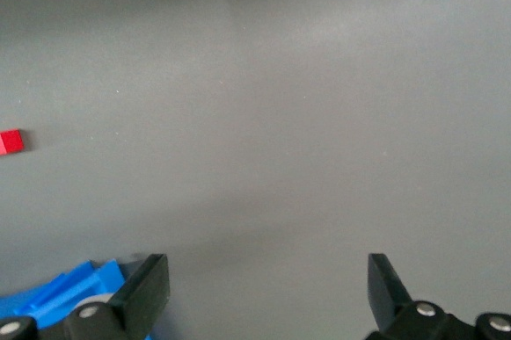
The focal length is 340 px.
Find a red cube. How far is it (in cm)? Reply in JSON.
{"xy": [10, 141], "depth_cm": 56.6}
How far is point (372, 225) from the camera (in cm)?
59.8
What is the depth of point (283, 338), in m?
0.636
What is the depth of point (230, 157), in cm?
58.0
